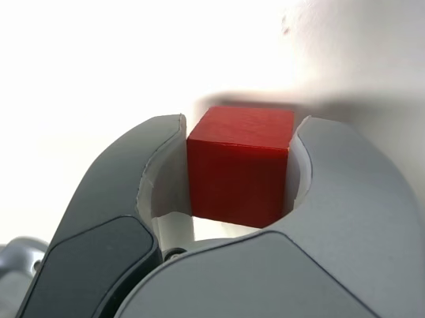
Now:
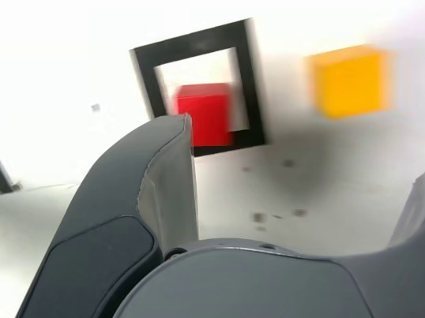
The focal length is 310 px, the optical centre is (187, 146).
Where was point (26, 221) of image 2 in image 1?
out of view
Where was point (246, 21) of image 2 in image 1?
out of view
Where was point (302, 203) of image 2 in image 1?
out of view
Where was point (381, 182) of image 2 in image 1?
out of view
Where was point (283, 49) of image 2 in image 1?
out of view
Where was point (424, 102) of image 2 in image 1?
out of view
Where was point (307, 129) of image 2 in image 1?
out of view
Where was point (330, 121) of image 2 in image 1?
out of view
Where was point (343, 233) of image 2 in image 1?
out of view
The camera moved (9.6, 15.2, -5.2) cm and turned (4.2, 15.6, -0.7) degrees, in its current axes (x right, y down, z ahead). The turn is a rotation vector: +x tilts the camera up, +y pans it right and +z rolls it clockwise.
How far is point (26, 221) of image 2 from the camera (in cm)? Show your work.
In image 1: out of view, so can't triangulate
Depth ≈ 34.1 cm
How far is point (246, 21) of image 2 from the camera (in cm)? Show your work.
In image 1: out of view, so can't triangulate
Depth ≈ 23.6 cm
